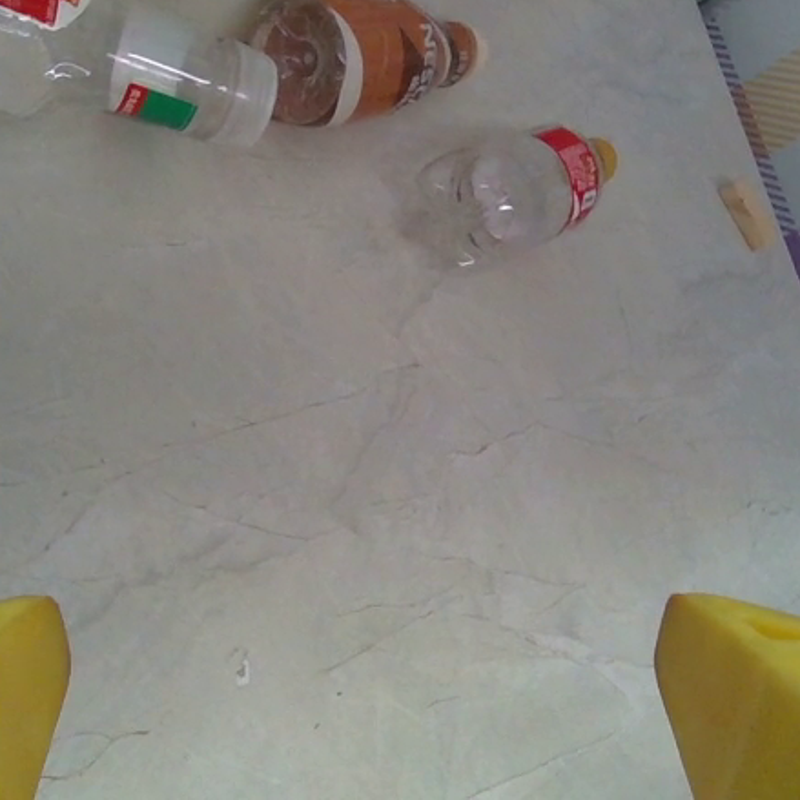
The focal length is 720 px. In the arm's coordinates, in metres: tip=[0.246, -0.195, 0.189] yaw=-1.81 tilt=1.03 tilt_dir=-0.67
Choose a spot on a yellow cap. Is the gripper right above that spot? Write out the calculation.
Yellow cap: pixel (611, 161)
Where the gripper would land: (43, 675)
Gap right in the image ≈ 0.259 m
Gap up in the image ≈ 0.283 m
Image right, in the arm's axes = (cos(yaw), sin(yaw)) = (cos(-1.81), sin(-1.81)) = (-0.237, -0.972)
Image up, in the arm's axes = (-sin(yaw), cos(yaw)) = (0.972, -0.237)
Move = gap right × image right + gap up × image up = 0.259 × (-0.237, -0.972) + 0.283 × (0.972, -0.237) = (0.214, -0.319) m
Target = tip + move = (0.246, -0.195) + (0.214, -0.319) = (0.460, -0.514) m
Length of the move = √(0.214² + (-0.319)²) = 0.384 m
Lined up (within 0.02 m)? 0.384 ≥ 0.02, so no
